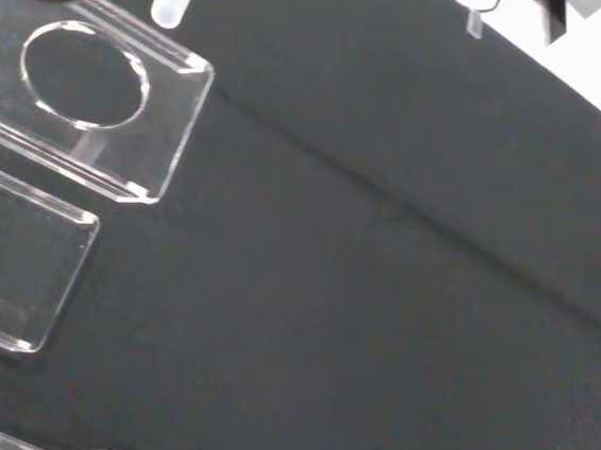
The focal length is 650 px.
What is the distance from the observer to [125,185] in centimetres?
23.5

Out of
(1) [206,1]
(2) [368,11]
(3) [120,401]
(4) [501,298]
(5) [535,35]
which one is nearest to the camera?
(3) [120,401]

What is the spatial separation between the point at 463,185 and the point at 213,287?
31.1 centimetres

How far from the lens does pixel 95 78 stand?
241 mm

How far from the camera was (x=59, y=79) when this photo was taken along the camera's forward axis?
234mm

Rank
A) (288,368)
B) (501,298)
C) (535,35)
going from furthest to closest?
(535,35) → (501,298) → (288,368)

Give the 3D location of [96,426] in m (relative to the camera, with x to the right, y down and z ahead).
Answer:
(-0.118, 0.116, 0.378)

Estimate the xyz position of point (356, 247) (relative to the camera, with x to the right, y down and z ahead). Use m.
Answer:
(0.047, 0.019, 0.541)

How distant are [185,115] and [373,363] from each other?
30.5cm

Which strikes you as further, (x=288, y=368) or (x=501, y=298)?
(x=501, y=298)

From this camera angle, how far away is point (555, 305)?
65.3 cm

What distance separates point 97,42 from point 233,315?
0.810 ft

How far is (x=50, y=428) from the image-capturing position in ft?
1.197

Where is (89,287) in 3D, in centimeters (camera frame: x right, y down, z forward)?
(-13.2, 3.9, 40.7)

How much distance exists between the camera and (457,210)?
631 millimetres

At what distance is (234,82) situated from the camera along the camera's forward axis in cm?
54.2

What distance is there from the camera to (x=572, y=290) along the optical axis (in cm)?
67.9

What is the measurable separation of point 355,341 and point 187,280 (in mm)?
142

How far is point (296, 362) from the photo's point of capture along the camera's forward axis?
1.530 feet

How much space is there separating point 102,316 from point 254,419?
0.394 ft

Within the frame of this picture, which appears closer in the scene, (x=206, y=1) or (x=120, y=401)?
(x=120, y=401)

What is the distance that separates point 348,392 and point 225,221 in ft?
0.510

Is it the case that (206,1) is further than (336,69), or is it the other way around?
(336,69)
